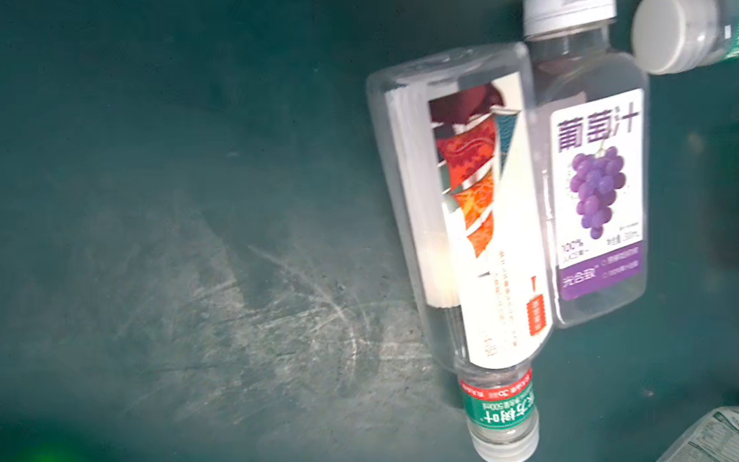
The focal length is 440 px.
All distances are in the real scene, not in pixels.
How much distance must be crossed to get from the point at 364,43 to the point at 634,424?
327 millimetres

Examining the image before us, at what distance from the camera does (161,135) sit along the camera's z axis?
20.0 centimetres

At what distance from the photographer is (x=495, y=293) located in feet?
0.599

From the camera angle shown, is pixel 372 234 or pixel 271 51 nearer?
pixel 271 51

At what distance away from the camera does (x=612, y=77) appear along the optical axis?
190 mm

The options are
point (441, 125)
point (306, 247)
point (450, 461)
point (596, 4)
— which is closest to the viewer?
point (441, 125)

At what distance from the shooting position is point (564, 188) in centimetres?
20.3

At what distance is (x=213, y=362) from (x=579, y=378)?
0.234 meters

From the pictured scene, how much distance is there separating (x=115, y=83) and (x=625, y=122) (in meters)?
0.225

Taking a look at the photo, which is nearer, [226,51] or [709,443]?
[226,51]

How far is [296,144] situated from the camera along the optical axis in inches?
8.33

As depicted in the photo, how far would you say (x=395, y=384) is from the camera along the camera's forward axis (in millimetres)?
262

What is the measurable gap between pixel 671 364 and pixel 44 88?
40.5cm

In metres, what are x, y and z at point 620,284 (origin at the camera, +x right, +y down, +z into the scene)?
(0.139, 0.028, 0.226)

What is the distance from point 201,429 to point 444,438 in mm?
142

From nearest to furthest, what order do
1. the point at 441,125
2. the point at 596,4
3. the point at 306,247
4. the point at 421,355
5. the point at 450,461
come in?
the point at 441,125
the point at 596,4
the point at 306,247
the point at 421,355
the point at 450,461

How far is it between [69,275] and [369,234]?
0.130 m

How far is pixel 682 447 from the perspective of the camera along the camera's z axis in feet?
1.036

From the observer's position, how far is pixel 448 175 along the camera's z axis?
16.2 cm

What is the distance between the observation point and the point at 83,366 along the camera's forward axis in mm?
222

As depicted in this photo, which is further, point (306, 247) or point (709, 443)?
point (709, 443)

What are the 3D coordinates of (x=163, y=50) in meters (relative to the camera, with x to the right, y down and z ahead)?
(-0.081, -0.068, 0.192)

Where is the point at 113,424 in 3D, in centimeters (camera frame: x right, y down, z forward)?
(-12.1, 8.7, 23.3)
